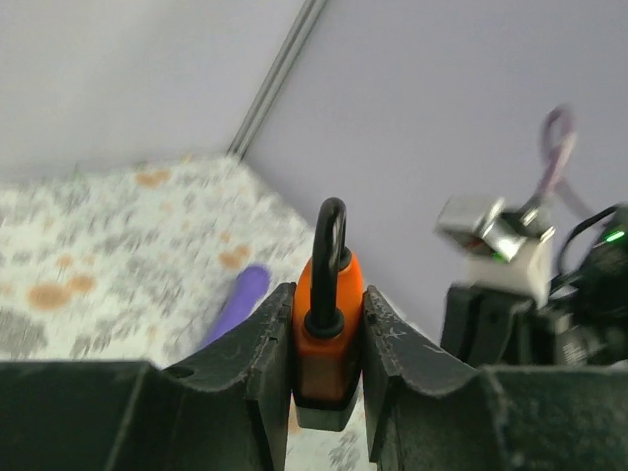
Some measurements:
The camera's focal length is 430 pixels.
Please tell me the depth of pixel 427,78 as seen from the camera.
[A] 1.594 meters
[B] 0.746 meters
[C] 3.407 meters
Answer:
B
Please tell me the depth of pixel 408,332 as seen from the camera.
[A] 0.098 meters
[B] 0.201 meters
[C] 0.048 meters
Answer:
A
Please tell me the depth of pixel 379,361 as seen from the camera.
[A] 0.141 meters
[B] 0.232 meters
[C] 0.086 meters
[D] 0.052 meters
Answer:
C
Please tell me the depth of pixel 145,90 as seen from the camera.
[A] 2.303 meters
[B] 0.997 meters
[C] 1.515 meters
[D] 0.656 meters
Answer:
D
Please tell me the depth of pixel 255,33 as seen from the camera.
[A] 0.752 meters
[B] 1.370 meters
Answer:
A
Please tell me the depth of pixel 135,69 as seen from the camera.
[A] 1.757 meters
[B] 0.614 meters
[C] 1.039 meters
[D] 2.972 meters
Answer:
B
